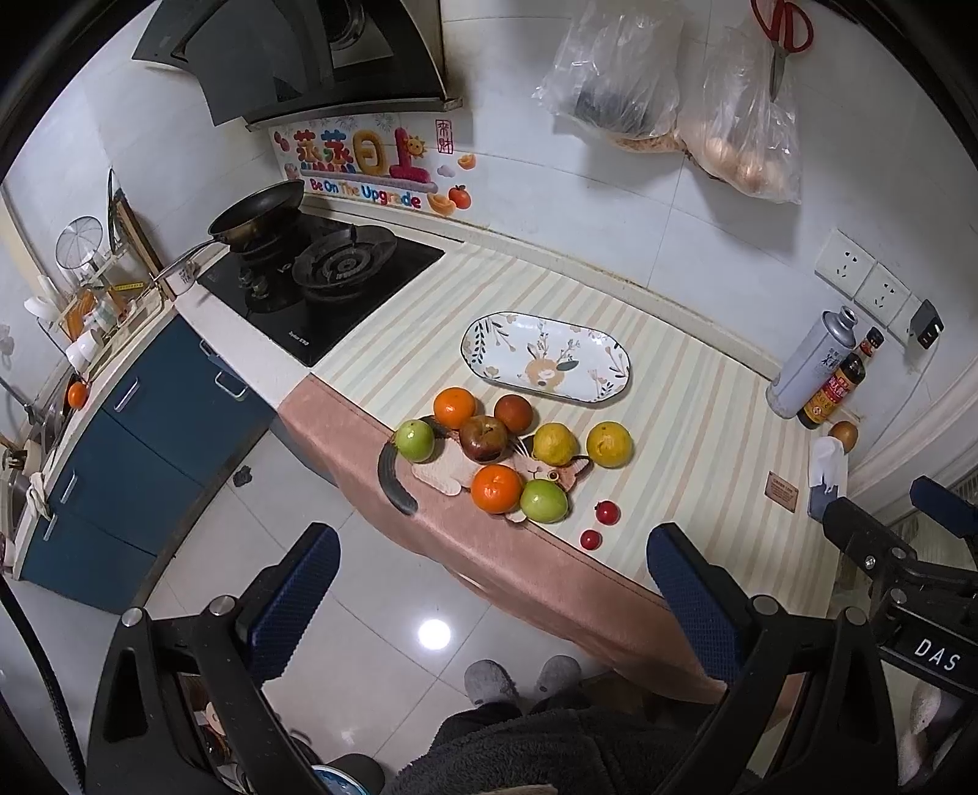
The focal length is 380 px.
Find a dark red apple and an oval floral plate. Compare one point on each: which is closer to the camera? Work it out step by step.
Dark red apple: pixel (483, 438), depth: about 48.8 cm
Oval floral plate: pixel (587, 392), depth: about 57.8 cm
Depths: 48.8 < 57.8
Closer: dark red apple
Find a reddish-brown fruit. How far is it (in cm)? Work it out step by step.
Location: (514, 413)
Opposite edges: (501, 397), (529, 429)
Apparent size = sqrt((529 - 501)^2 + (429 - 397)^2) = 43 px
Physical size: about 5.9 cm
Distance from the camera = focal length * physical size / apparent size = 380 * 5.9 / 43 = 52.1 cm
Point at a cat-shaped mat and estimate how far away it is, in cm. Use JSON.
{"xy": [453, 468], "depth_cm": 52.4}
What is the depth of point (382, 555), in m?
1.208
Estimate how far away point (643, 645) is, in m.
0.384
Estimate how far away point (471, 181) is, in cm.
68.8
